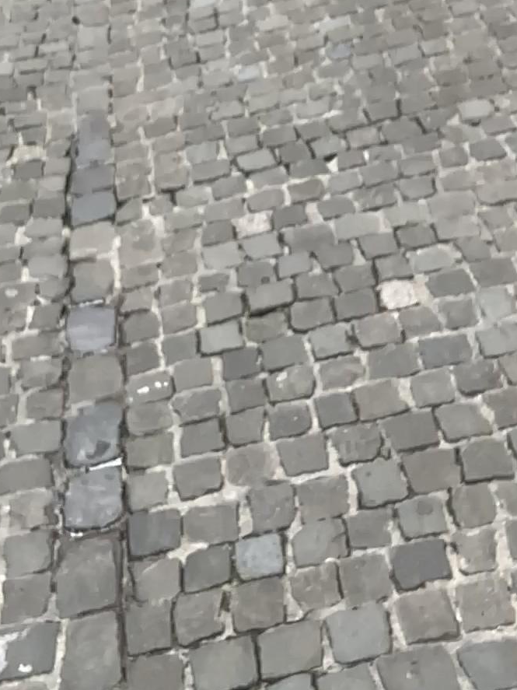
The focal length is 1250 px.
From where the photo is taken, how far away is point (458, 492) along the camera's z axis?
2174 mm

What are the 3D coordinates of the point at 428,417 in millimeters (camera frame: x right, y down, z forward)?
(314, 132, 2333)

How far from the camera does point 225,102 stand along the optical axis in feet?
11.5

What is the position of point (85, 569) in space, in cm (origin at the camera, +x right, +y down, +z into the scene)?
(-30, 38, 220)

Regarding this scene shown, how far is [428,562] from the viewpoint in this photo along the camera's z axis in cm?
207

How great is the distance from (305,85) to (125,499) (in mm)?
1589

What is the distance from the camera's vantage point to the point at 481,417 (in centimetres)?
230

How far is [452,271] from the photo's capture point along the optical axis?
266 cm

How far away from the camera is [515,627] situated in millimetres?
1929

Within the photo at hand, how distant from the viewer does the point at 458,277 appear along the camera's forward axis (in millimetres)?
2638

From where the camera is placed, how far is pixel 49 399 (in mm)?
2580

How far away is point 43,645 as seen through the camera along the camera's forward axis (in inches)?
82.0

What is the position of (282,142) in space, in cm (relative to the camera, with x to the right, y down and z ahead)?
(6, -53, 325)
